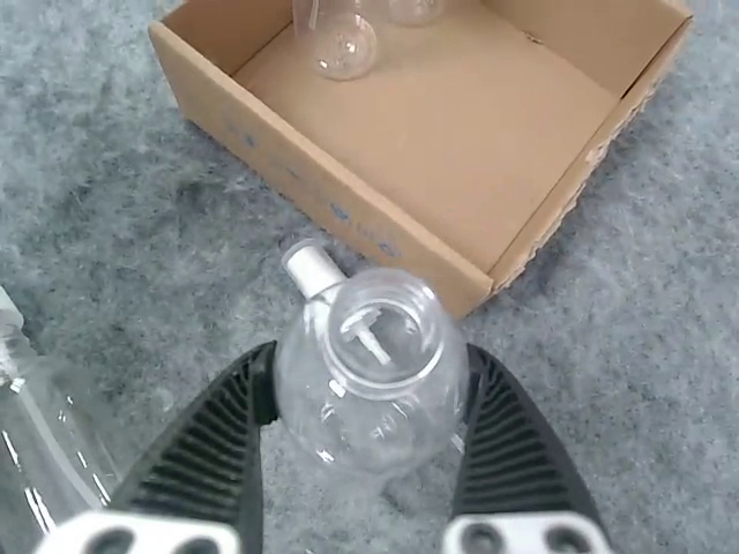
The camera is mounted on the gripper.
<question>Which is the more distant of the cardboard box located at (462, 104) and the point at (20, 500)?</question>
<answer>the cardboard box located at (462, 104)</answer>
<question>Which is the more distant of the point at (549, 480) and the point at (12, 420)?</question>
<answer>the point at (12, 420)</answer>
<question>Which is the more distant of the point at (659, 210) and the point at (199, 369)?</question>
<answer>the point at (659, 210)</answer>
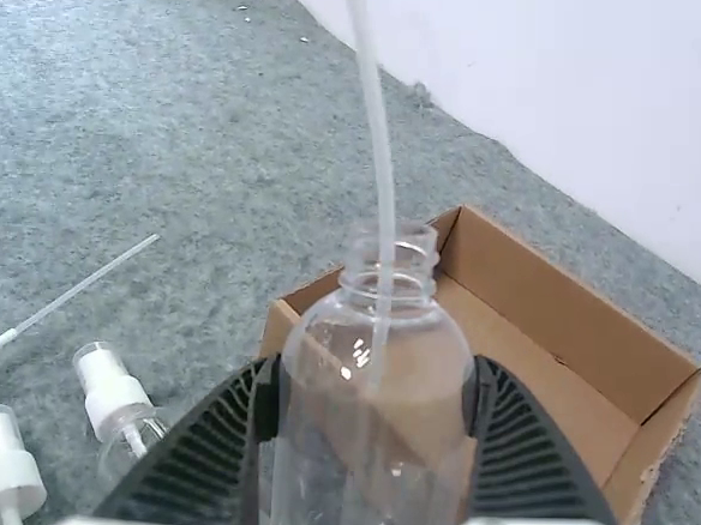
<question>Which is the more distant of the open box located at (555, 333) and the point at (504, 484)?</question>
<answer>the open box located at (555, 333)</answer>
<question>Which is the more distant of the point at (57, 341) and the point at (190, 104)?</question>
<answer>the point at (190, 104)</answer>
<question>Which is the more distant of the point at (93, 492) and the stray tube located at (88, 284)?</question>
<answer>the stray tube located at (88, 284)</answer>
